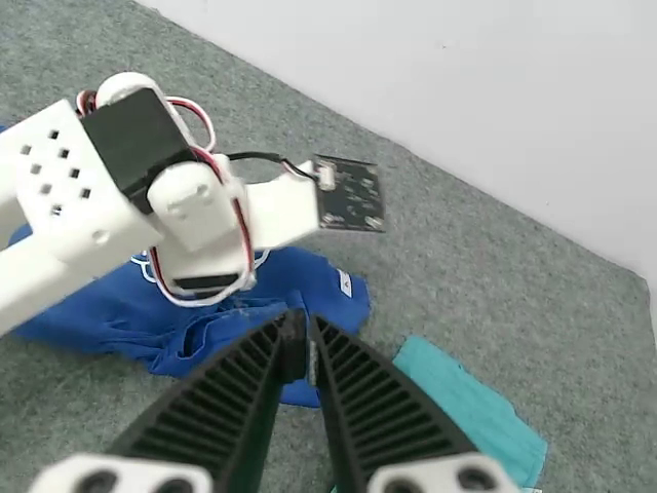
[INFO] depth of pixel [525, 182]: 572 millimeters
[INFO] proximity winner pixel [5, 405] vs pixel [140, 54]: pixel [5, 405]
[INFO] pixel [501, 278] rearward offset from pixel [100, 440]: 227 millimeters
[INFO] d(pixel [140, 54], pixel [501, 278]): 456 millimeters
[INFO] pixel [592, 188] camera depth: 555 millimeters
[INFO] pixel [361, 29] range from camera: 472 millimeters
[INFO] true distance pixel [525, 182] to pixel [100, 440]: 513 millimeters
